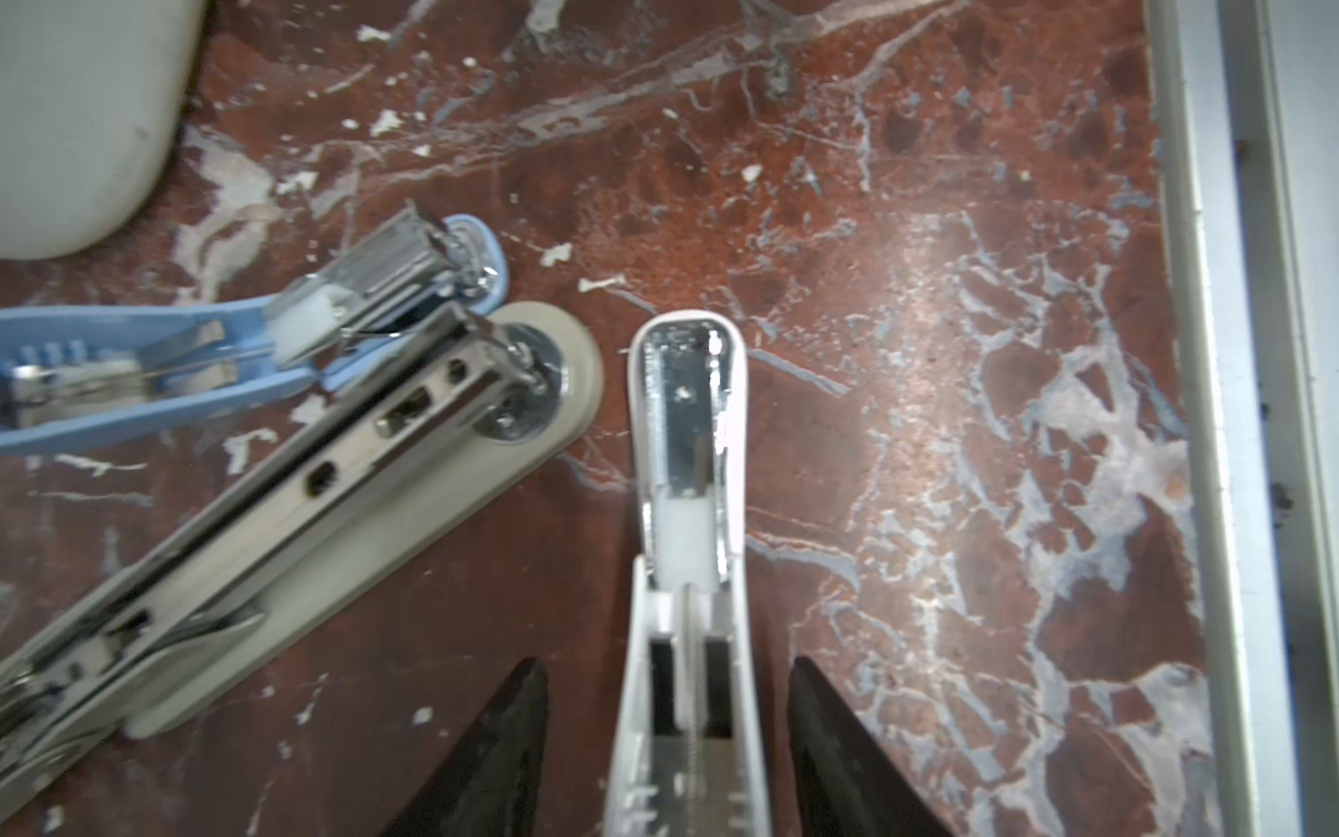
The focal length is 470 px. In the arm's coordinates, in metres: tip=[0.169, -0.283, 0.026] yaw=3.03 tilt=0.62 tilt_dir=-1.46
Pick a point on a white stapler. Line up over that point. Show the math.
White stapler: pixel (689, 464)
Spot straight below the gripper: (666, 679)
Error right in the picture: about 0.003 m
Error up in the picture: about 0.042 m
Picture right, in the arm's axes = (cos(yaw), sin(yaw)) = (cos(3.03), sin(3.03)) = (-0.994, 0.111)
Picture up, in the arm's axes = (-sin(yaw), cos(yaw)) = (-0.111, -0.994)
Move = error right * picture right + error up * picture up = 0.003 * (-0.994, 0.111) + 0.042 * (-0.111, -0.994) = (-0.008, -0.041) m
New position = tip + move = (0.169, -0.283) + (-0.008, -0.041) = (0.161, -0.324) m
Distance to move = sqrt((-0.008)^2 + (-0.041)^2) = 0.042 m
Already lined up (within 0.02 m)? 0.042 >= 0.02, so no
